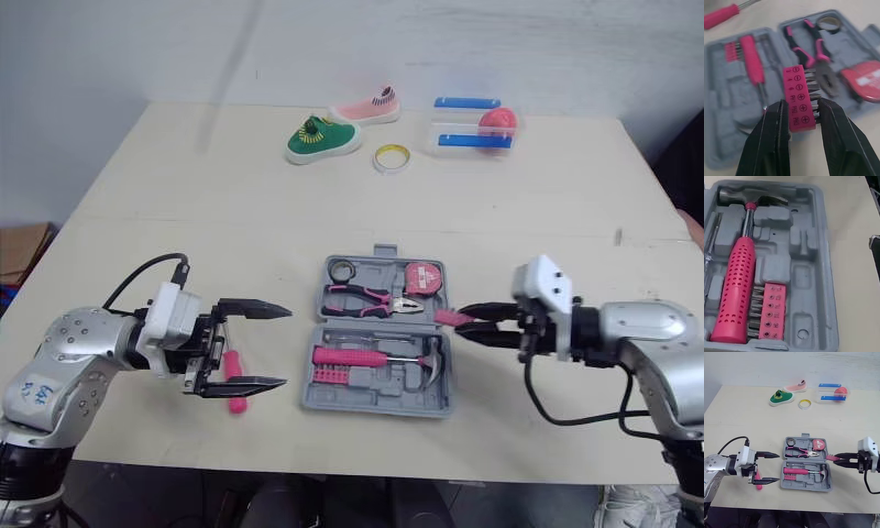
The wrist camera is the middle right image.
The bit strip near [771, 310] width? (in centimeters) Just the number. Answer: 1.6
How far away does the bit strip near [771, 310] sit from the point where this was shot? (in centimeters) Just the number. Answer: 19.9
